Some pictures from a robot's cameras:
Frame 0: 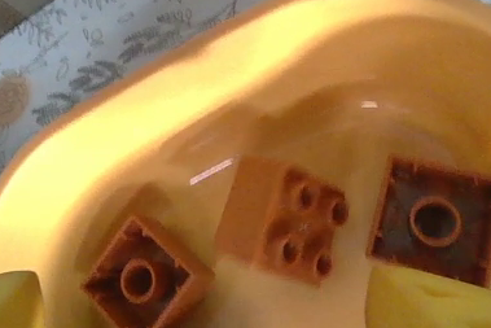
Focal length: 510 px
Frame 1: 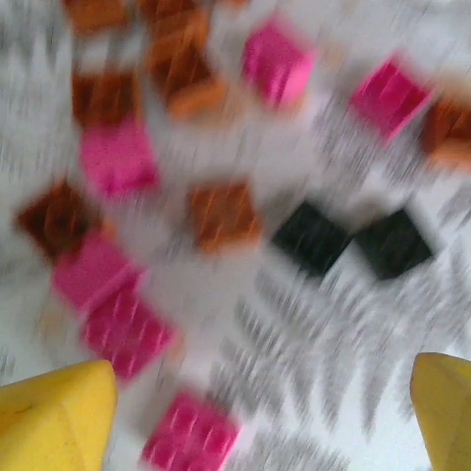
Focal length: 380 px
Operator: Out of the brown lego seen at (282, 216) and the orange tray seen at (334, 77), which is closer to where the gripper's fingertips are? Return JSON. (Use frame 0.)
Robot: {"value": "brown lego"}
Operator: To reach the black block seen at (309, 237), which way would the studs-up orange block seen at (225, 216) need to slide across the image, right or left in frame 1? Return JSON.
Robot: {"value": "right"}
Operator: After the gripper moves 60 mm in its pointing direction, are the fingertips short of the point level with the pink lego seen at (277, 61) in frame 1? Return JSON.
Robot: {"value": true}
